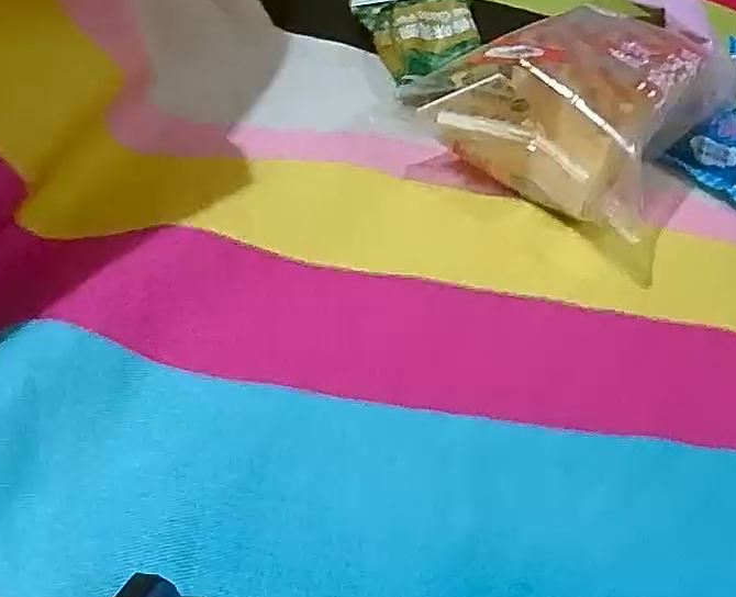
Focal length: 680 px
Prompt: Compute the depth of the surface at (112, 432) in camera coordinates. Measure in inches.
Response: 5.2 inches

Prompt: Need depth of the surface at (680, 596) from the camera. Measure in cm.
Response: 11.3 centimeters

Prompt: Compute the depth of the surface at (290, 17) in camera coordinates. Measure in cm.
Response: 26.4 centimeters

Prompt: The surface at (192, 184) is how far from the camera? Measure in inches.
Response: 7.7 inches

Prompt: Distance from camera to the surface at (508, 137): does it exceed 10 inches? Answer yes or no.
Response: No

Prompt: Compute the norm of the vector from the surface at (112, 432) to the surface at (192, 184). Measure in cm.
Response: 8.8 centimeters

